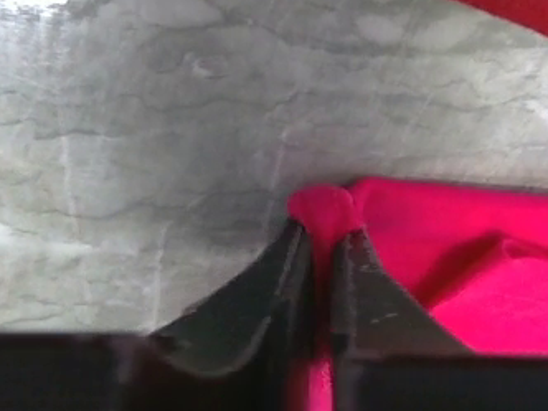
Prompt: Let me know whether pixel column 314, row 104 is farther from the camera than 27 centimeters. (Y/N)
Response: N.

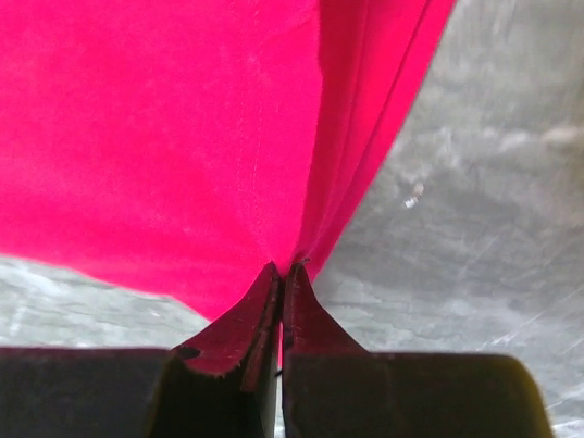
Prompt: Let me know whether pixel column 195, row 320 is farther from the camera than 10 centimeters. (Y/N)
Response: Y.

